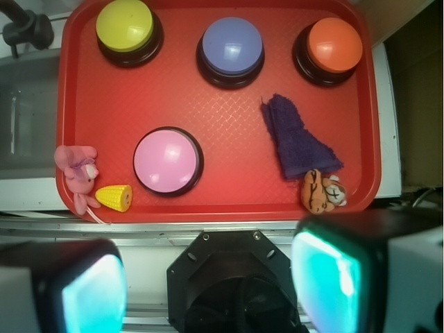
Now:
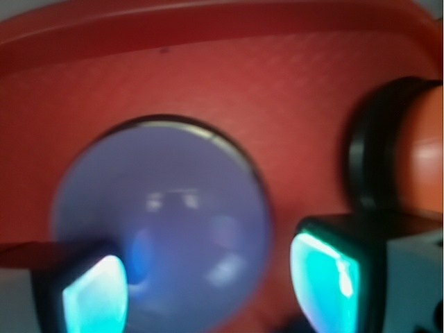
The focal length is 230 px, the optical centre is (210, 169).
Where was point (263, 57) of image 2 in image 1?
[269, 14]
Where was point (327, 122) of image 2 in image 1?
[290, 38]
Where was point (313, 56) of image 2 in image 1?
[287, 16]
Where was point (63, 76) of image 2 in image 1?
[203, 11]
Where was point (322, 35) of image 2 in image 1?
[292, 10]
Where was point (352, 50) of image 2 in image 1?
[304, 16]
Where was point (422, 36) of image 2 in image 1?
[336, 11]
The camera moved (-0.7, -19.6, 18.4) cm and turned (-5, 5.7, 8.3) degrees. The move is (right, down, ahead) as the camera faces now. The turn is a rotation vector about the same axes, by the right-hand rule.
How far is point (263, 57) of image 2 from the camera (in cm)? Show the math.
In image 1: (269, 14)
Lens distortion: too large to triangulate
Depth ≈ 10.8 cm
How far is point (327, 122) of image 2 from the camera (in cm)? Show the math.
In image 1: (290, 38)
Lens distortion: too large to triangulate
Depth ≈ 11.2 cm
